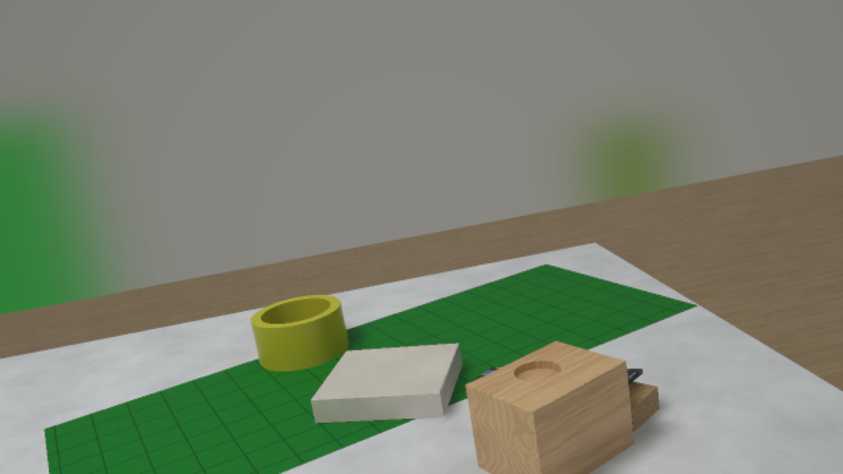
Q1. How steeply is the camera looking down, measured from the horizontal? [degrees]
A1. 14°.

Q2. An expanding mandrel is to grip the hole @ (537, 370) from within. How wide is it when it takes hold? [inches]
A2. 1.3 in.

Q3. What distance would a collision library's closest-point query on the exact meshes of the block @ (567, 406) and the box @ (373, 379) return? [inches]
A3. 3.1 in.

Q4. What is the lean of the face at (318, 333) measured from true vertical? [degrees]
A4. 0°.

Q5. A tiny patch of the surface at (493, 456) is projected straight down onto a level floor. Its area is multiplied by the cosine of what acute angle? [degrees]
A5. 90°.

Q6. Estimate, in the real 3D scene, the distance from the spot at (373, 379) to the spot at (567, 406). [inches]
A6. 8.7 in.

